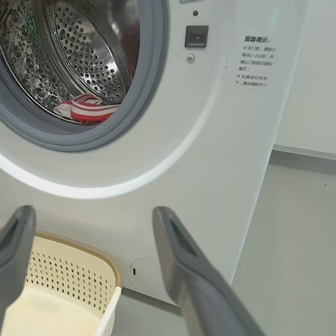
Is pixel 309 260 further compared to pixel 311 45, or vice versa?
pixel 311 45

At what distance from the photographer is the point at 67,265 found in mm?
509

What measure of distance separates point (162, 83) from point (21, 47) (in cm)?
47.0

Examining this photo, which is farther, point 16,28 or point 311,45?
point 311,45

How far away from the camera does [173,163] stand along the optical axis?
40.1 cm

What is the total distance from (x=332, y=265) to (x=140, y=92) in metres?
0.599

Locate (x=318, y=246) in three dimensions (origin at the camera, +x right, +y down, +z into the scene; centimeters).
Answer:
(33.5, 18.3, 77.8)

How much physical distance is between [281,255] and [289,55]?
1.733ft

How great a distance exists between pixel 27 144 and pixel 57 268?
23.8cm

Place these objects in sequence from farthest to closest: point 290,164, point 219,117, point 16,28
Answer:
point 290,164 → point 16,28 → point 219,117

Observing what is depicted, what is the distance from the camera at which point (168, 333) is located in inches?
20.52

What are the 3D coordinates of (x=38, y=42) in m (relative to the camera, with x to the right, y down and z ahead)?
(-0.317, -0.315, 0.727)

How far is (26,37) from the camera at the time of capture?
69.1cm

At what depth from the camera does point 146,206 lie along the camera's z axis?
0.445m

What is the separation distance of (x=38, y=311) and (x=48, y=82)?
1.798 feet

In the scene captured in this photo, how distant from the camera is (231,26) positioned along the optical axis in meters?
0.323

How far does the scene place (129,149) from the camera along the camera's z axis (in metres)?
0.426

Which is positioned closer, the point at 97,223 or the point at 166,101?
the point at 166,101

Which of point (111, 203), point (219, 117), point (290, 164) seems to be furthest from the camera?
point (290, 164)

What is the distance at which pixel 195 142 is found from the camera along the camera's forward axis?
0.382 meters

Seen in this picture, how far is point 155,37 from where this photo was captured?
1.149 ft

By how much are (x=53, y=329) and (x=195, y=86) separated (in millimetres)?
457

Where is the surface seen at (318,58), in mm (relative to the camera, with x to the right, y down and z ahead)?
(351, -261, 887)
